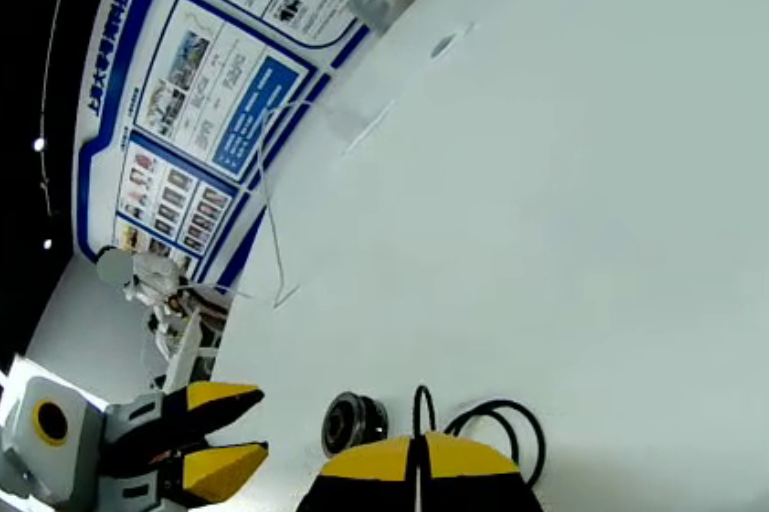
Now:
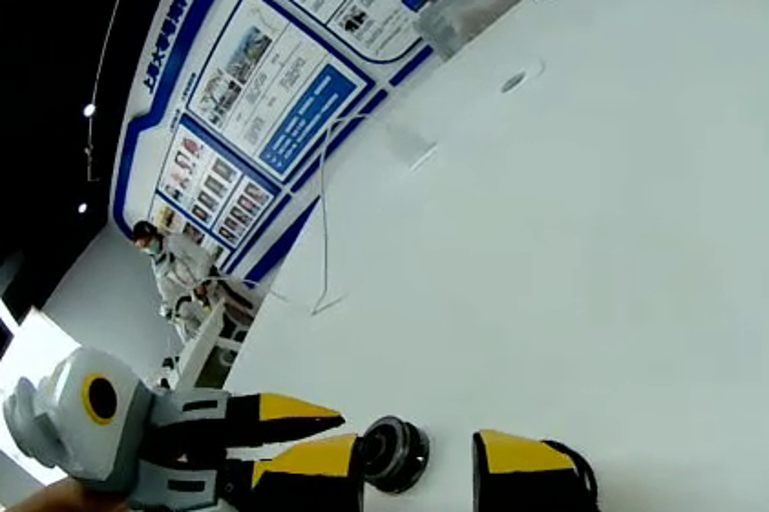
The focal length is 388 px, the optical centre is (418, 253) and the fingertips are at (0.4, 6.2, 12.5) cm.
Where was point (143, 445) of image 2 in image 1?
[101, 462]
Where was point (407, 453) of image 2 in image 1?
[364, 426]
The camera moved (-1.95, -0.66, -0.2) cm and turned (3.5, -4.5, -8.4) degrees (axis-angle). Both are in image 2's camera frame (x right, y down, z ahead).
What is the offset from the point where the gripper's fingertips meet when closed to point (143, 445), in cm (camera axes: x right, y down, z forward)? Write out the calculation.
Same point in image 1: (101, 462)
Lens distortion: too large to triangulate
Depth by eye ~ 16.5 cm
Right of the camera ~ -16.3 cm
Down from the camera ~ 11.3 cm
From the fingertips = (right, down, depth) - fingertips = (-16.3, 11.3, 16.5) - (0.4, 6.2, 12.5) = (-16.7, 5.1, 4.0) cm
Between the fingers? no
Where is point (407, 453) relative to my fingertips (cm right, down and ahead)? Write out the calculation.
Same point in image 1: (364, 426)
Lens distortion: too large to triangulate
Depth by eye ~ 17.8 cm
Right of the camera ~ -0.6 cm
Down from the camera ~ 10.1 cm
From the fingertips = (right, down, depth) - fingertips = (-0.6, 10.1, 17.8) - (0.4, 6.2, 12.5) = (-1.0, 3.9, 5.3) cm
Between the fingers? no
